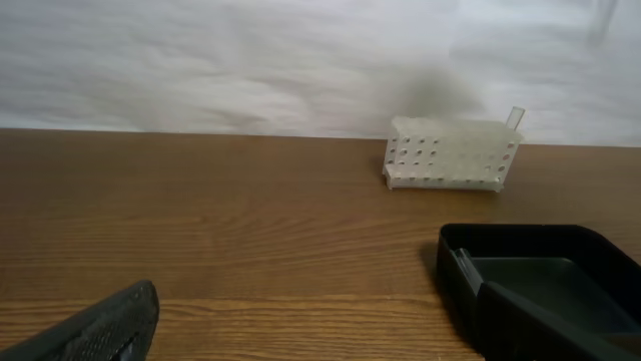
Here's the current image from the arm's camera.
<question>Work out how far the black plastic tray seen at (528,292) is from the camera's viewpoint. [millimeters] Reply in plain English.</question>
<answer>In this image, the depth of the black plastic tray seen at (528,292) is roughly 328 millimetres.</answer>
